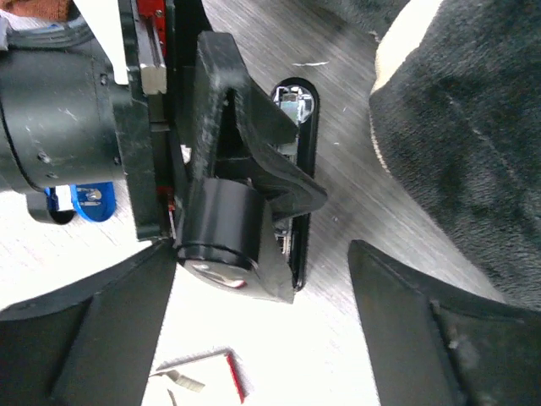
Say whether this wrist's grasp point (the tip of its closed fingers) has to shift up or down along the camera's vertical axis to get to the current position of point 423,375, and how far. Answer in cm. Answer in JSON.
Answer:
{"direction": "down", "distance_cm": 2.4}

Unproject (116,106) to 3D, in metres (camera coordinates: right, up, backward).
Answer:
(-0.043, 0.029, -0.094)

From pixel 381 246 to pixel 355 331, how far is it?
6.4 centimetres

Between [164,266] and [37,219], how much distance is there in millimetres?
192

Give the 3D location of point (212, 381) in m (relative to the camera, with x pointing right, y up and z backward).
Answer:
(-0.042, -0.138, -0.260)

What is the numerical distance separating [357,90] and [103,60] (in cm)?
17.5

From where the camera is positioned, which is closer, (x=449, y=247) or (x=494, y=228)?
(x=494, y=228)

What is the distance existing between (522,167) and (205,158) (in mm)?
107

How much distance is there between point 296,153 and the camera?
23.4 cm

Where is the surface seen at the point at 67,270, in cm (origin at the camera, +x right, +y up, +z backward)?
(-17.3, -5.5, -28.7)

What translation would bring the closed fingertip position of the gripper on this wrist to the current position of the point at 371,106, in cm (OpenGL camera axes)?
(5.1, 6.4, -0.4)

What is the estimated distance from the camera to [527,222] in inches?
4.51

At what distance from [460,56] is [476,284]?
169 millimetres

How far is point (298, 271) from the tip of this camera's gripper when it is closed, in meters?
0.09

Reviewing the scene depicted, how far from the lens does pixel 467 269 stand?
0.724ft

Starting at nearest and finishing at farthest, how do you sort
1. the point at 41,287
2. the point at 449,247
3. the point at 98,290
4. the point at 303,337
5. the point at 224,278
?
the point at 98,290
the point at 224,278
the point at 449,247
the point at 303,337
the point at 41,287

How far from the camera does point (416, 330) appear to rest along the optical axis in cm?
8.6

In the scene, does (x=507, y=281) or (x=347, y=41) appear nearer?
(x=507, y=281)

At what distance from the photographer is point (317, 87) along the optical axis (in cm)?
23.9

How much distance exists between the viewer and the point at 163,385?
26.0 centimetres

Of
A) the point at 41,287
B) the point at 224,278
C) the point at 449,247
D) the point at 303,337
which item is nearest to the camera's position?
the point at 224,278

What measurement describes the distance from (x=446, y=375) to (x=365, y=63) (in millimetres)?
213

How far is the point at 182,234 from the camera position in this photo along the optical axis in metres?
0.10

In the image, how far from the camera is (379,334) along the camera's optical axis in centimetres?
11.3

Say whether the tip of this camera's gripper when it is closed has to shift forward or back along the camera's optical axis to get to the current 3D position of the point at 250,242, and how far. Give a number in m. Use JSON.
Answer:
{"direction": "back", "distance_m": 0.051}

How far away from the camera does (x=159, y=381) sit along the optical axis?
260 millimetres

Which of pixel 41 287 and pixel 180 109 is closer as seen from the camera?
pixel 180 109
